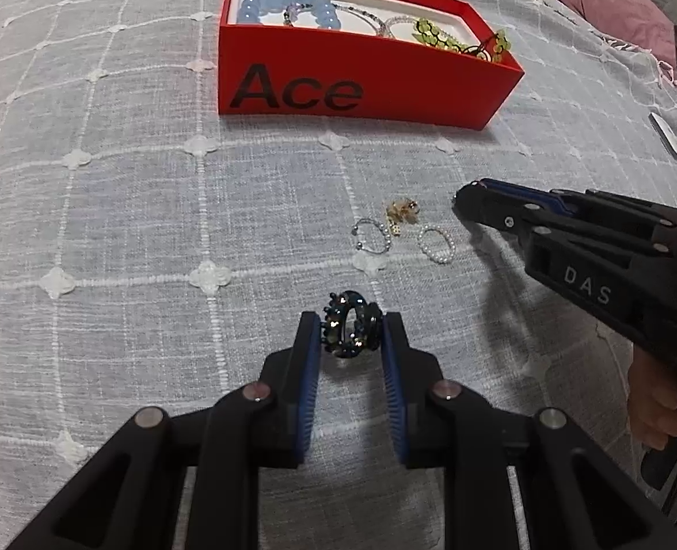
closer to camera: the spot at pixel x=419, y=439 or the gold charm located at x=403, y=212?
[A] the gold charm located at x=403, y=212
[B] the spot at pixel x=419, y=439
B
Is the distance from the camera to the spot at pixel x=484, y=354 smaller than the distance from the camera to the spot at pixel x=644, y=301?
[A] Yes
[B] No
B
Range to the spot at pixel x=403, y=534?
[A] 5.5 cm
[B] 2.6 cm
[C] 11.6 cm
C
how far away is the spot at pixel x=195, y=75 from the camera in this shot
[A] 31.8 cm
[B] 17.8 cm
B
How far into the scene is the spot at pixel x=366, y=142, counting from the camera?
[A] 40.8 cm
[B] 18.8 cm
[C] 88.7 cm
B
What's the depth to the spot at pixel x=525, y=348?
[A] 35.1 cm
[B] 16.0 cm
B
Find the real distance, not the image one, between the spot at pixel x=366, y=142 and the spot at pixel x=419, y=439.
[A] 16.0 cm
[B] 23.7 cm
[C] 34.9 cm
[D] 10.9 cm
A
